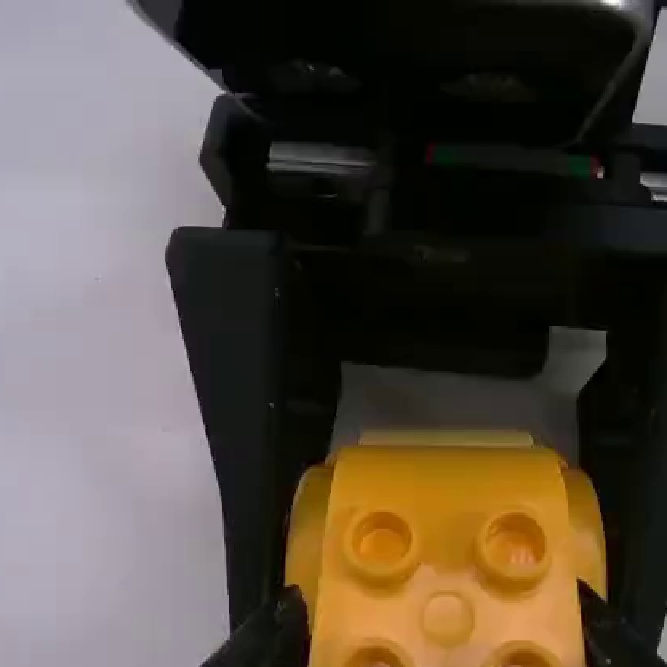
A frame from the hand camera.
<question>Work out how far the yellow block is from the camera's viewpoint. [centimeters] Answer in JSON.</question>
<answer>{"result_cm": 8.2}</answer>
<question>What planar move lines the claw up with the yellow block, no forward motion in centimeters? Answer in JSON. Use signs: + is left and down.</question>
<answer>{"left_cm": -0.1, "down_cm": -1.7}</answer>
